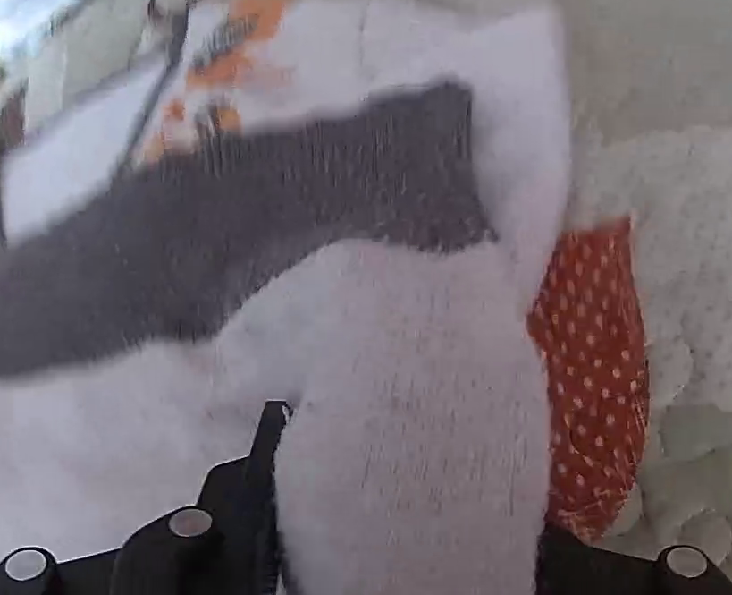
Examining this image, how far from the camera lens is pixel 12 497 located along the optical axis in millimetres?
151

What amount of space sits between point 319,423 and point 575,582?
0.161 feet

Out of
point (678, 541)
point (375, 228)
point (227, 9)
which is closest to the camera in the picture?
point (678, 541)

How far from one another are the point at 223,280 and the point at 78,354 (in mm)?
60

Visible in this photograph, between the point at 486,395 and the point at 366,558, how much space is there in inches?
1.33

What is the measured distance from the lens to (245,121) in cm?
19.5

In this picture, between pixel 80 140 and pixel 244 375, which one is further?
pixel 80 140

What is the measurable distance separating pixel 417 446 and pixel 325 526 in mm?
19

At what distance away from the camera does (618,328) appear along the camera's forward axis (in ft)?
0.429

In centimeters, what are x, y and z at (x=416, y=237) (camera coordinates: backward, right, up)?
(-13.1, 1.2, 1.4)

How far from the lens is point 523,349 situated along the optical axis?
0.097 meters

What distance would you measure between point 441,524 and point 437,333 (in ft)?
0.114

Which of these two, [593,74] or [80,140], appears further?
[80,140]

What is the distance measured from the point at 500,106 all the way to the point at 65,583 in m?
0.156

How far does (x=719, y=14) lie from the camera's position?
0.154 meters

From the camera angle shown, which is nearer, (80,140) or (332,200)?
(332,200)

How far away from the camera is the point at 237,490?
90 mm

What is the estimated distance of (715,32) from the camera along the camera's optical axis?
0.153m

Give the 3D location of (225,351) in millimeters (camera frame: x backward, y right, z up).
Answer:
(-134, -35, -14)

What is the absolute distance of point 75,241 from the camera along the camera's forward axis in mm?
179

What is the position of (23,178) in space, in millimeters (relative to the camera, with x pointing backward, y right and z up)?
(-266, -196, 66)

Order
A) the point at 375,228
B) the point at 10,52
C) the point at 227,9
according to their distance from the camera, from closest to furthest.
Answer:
the point at 375,228 → the point at 227,9 → the point at 10,52

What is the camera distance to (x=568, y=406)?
127 millimetres
